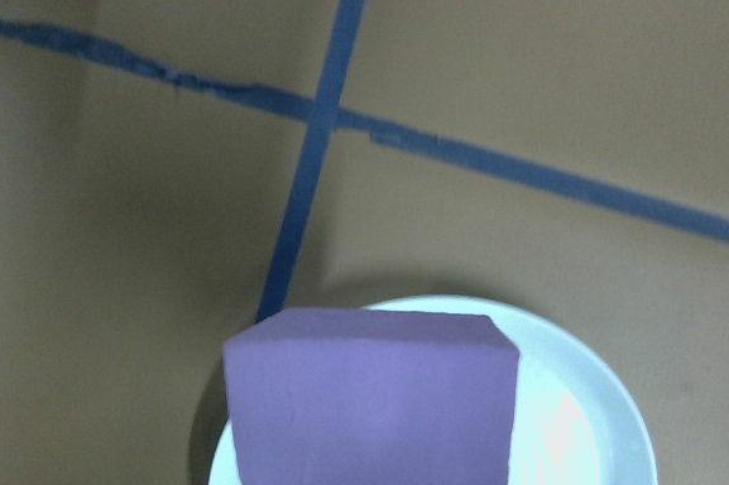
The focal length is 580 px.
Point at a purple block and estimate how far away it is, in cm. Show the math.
Position in the image: (370, 416)
Opposite edges: (238, 457), (508, 457)
Size in the image = 508 - 238 = 270 px
Physical size ≈ 5.5 cm
Distance = focal length · physical size / size in the image = 580 · 5.5 / 270 = 11.8 cm
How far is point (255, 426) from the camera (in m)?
0.119
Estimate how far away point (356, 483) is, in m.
0.118
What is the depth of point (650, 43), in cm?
23.3
